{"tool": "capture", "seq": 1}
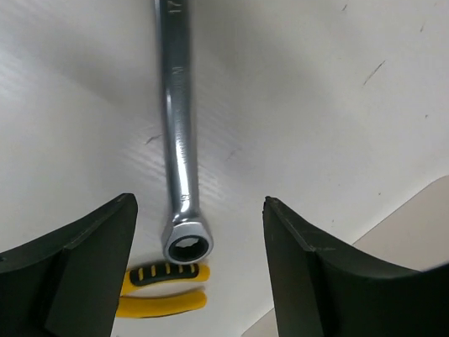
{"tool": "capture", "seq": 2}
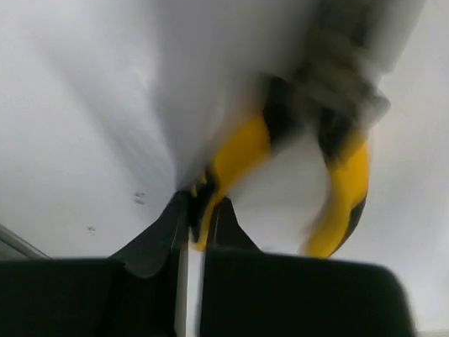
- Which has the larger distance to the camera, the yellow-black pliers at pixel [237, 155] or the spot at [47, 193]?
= spot at [47, 193]
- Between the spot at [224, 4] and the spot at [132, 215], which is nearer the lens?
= spot at [224, 4]
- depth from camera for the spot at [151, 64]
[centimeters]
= 9.6
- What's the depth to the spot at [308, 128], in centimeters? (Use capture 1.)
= 20.7
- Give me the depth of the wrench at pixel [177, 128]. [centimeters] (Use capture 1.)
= 17.9
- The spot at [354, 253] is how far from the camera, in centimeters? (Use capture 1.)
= 8.4
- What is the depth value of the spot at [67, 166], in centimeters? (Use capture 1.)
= 18.0
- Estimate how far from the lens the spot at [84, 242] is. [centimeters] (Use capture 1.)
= 8.8
